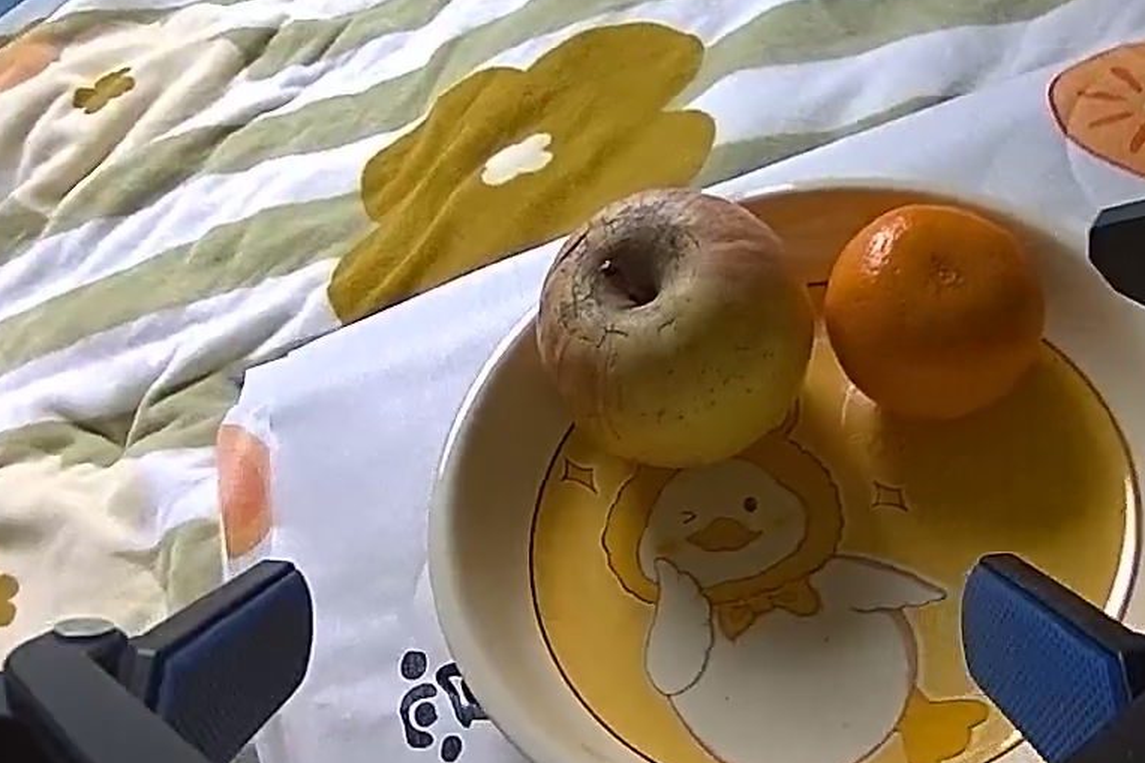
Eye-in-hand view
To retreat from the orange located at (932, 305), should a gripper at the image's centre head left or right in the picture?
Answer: left
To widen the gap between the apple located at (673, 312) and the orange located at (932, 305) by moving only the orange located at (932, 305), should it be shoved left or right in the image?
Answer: right
